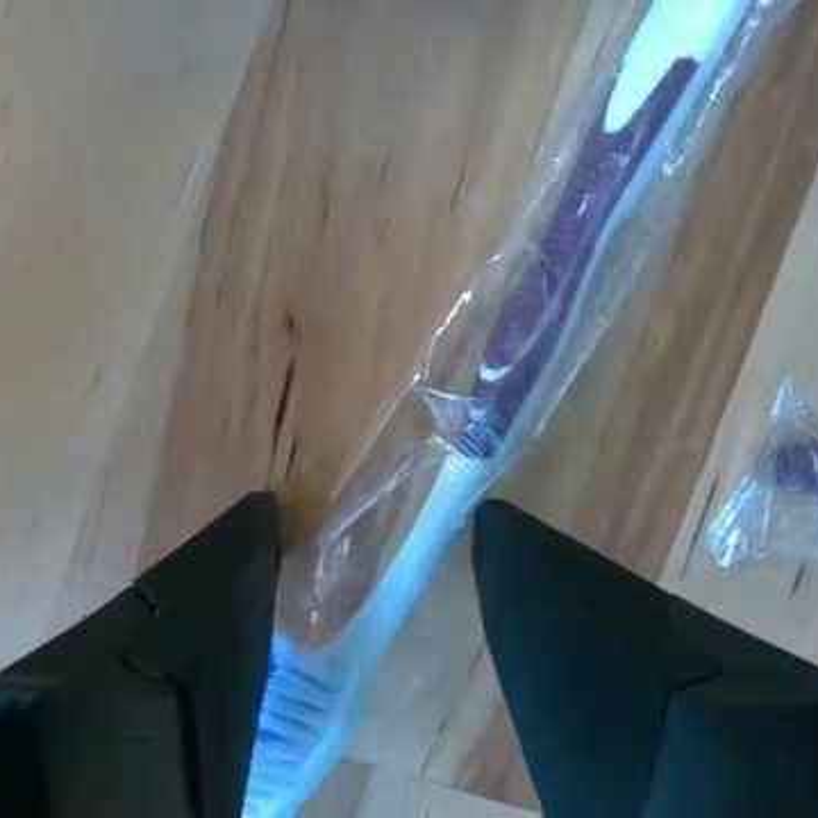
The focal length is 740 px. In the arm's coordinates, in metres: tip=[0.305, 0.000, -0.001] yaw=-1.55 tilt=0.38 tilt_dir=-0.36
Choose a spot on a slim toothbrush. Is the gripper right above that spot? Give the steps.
Slim toothbrush: pixel (489, 432)
Spot straight below the gripper: (377, 543)
Gap right in the picture ≈ 0.012 m
Gap up in the picture ≈ 0.017 m
Picture right, in the arm's axes = (cos(yaw), sin(yaw)) = (cos(-1.55), sin(-1.55)) = (0.021, -1.000)
Picture up, in the arm's axes = (-sin(yaw), cos(yaw)) = (1.000, 0.021)
Move = gap right * picture right + gap up * picture up = 0.012 * (0.021, -1.000) + 0.017 * (1.000, 0.021) = (0.017, -0.012) m
New position = tip + move = (0.305, 0.000) + (0.017, -0.012) = (0.322, -0.012) m
Distance to move = sqrt(0.017^2 + (-0.012)^2) = 0.021 m
Lined up (within 0.02 m)? 0.021 >= 0.02, so no
